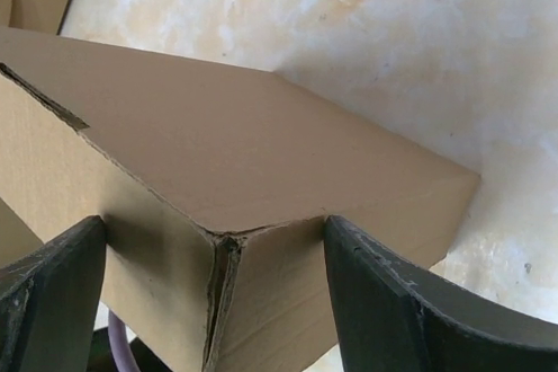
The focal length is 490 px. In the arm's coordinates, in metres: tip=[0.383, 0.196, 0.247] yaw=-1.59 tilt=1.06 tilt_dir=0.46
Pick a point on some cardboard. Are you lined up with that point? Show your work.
Cardboard: at (183, 147)
Where the gripper would land, going straight down: (215, 225)
Error right in the image ≈ -0.014 m
Error up in the image ≈ 0.025 m
Image right, in the arm's axes = (cos(yaw), sin(yaw)) = (cos(-1.59), sin(-1.59)) = (-0.019, -1.000)
Image up, in the arm's axes = (-sin(yaw), cos(yaw)) = (1.000, -0.019)
Move = error right * image right + error up * image up = -0.014 * (-0.019, -1.000) + 0.025 * (1.000, -0.019) = (0.025, 0.014) m
Goal = tip + move = (0.383, 0.196) + (0.025, 0.014) = (0.408, 0.210) m
Distance to move = sqrt(0.025^2 + 0.014^2) = 0.029 m
Lined up (within 0.02 m)? 0.029 >= 0.02, so no
